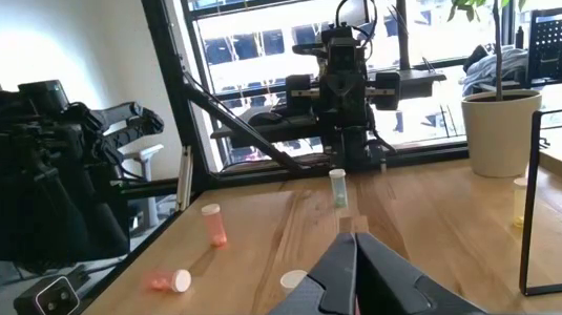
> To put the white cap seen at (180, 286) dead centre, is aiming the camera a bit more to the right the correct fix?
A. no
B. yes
A. no
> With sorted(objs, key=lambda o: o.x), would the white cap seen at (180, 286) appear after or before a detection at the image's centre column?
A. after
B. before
B. before
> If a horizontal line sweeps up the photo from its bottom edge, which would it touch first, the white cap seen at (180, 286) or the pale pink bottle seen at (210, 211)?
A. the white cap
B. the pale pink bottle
A. the white cap
